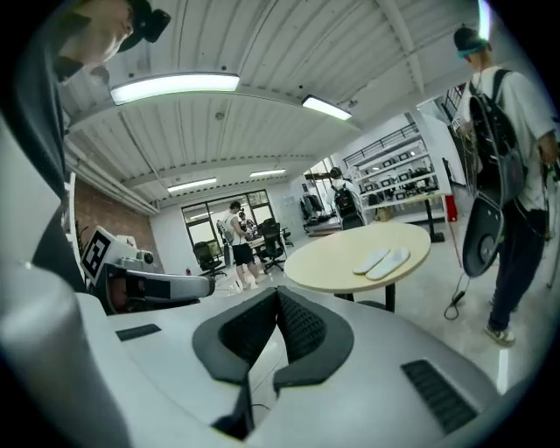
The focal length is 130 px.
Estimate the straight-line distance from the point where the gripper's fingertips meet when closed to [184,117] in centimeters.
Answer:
261.9

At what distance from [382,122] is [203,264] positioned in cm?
684.5

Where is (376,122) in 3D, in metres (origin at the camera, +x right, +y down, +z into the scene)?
(2.891, -2.829, 2.697)

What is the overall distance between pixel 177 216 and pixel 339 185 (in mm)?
5481

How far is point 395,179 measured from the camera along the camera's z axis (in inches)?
104.42

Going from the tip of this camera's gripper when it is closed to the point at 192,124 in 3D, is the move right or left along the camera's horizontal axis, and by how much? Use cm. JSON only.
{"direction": "left", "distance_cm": 140.8}

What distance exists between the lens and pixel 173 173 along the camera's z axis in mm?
2717

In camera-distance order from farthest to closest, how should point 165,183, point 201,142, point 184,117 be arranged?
point 165,183
point 201,142
point 184,117

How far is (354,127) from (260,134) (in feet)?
8.699

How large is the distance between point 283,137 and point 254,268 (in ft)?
10.830

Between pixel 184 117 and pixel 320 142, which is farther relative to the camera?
pixel 320 142

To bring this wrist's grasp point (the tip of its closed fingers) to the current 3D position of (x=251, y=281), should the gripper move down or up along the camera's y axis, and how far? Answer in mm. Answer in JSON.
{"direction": "down", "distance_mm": 1288}

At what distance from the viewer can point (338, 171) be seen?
2250 millimetres

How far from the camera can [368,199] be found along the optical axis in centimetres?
349.1

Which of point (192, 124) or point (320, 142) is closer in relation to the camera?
point (192, 124)

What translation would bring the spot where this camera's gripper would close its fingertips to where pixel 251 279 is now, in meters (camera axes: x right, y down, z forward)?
(-0.548, 1.289, 2.793)

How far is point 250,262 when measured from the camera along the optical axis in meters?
2.636

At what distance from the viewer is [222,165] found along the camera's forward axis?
10.822ft

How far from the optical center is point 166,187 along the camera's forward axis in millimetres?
3279

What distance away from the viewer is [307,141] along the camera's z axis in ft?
12.054

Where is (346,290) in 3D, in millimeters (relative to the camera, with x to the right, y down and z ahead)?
(285, 273, 456)

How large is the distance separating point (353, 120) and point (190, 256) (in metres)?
7.146

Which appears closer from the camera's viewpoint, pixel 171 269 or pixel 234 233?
pixel 234 233

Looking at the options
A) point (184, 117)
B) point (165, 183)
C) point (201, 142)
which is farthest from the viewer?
point (165, 183)

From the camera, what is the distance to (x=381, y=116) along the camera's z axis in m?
2.485

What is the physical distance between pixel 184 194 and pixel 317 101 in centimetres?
513.7

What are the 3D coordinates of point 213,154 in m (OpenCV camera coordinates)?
(-1.530, -1.655, 2.870)
